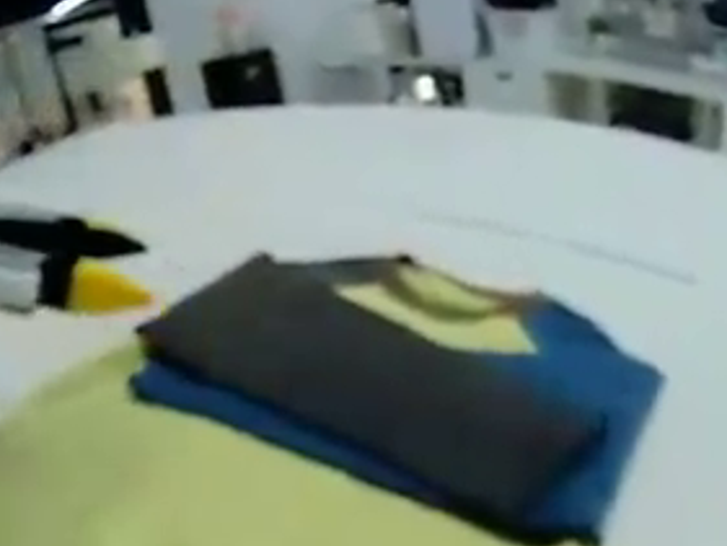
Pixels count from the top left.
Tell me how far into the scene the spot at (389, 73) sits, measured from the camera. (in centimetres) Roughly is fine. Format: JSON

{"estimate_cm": 294}

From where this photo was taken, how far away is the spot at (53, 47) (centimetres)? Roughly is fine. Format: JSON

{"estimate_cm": 443}

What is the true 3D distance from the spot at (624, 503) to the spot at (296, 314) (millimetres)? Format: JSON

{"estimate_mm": 240}

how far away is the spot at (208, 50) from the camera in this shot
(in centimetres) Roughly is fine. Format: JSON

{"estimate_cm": 313}

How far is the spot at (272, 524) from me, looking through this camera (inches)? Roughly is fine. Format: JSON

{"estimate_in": 9}

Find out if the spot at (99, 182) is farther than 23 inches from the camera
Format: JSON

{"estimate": true}

